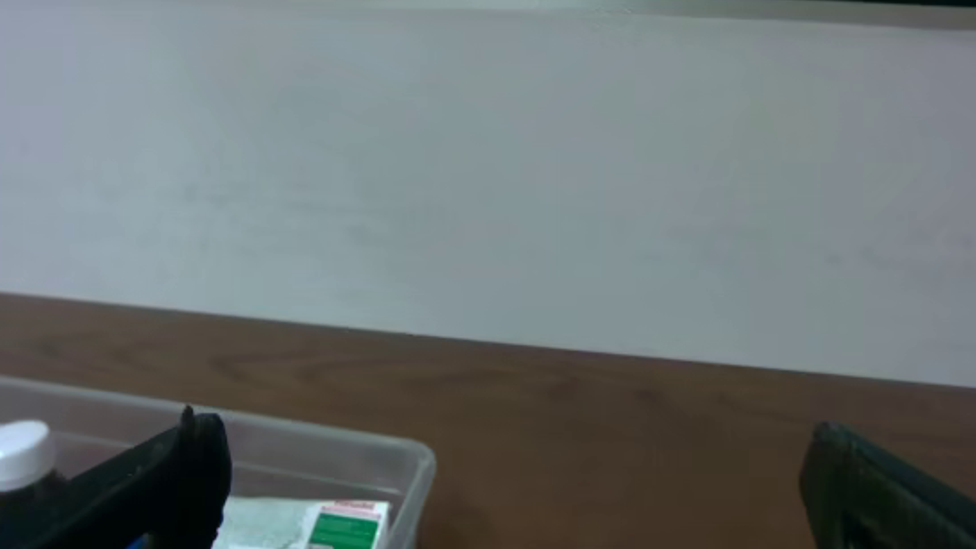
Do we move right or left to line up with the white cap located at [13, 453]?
Left

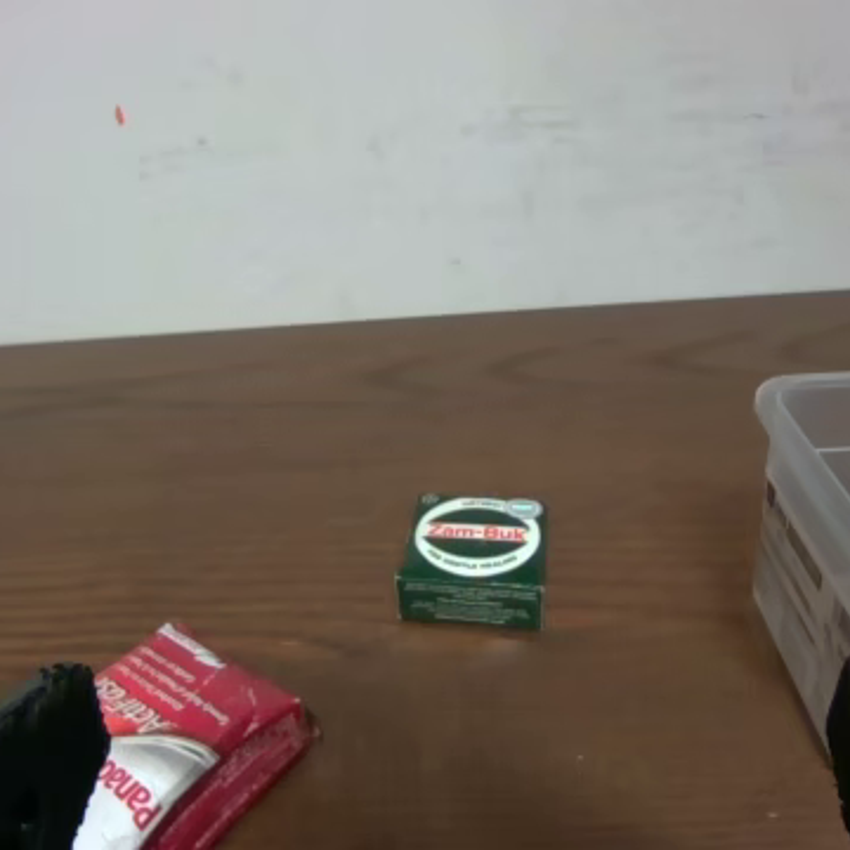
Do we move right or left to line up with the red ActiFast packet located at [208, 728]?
Left

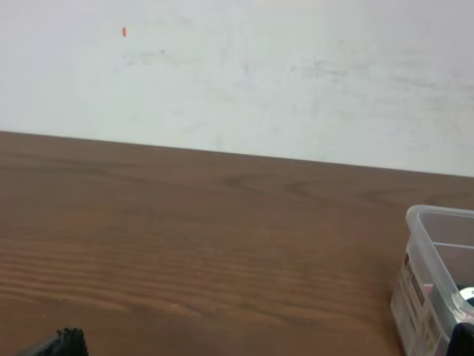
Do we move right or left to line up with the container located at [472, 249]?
Right

